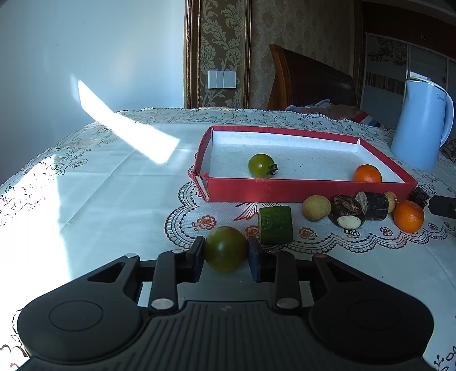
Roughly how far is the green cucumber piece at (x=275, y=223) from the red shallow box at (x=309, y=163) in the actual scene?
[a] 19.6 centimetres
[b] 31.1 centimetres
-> a
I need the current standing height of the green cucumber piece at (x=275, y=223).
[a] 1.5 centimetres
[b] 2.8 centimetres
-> b
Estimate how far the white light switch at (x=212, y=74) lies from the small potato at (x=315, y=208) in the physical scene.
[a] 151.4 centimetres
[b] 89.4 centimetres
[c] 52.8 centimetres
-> b
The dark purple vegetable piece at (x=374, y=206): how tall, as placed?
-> 3.0 centimetres
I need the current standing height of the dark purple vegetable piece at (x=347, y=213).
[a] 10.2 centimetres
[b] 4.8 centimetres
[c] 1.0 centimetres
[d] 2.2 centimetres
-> d
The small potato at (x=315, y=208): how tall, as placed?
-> 2.2 centimetres
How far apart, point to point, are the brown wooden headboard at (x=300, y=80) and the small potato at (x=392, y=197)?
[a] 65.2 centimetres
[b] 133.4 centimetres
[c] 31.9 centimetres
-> b
